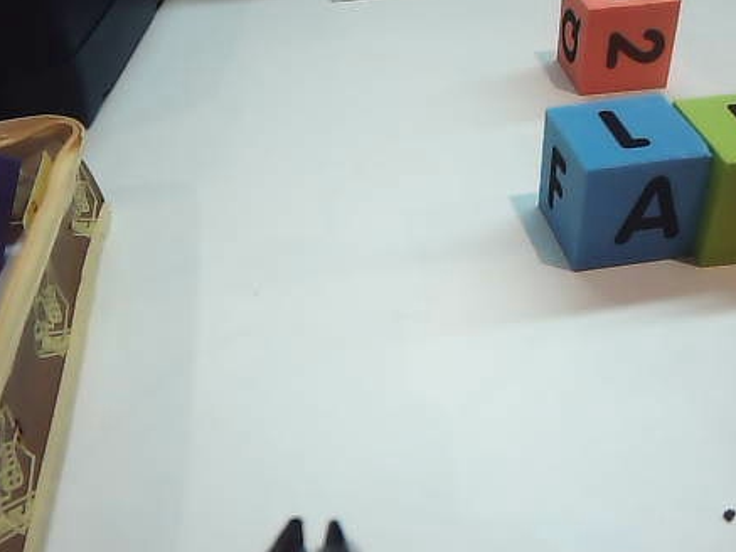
does the camera sit more than 70 cm from the blue block @ (625, 180)
(Y/N)
Answer:
N
does the camera sit more than 20 cm from the spot at pixel (656, 147)
(Y/N)
Answer:
Y
does the camera sit more than 20 cm from the lone orange-red block @ (620, 31)
(Y/N)
Answer:
Y
does the camera sit more than 30 cm from the spot at pixel (359, 445)
(Y/N)
Answer:
N
does the camera sit more than 52 cm from the yellow-rimmed tray @ (44, 345)
(Y/N)
Answer:
N
does the camera sit more than 13 cm from the spot at pixel (490, 473)
(Y/N)
Answer:
Y
The spot at pixel (585, 544): more than 40 cm from the lens or not? (Y/N)
Answer:
N
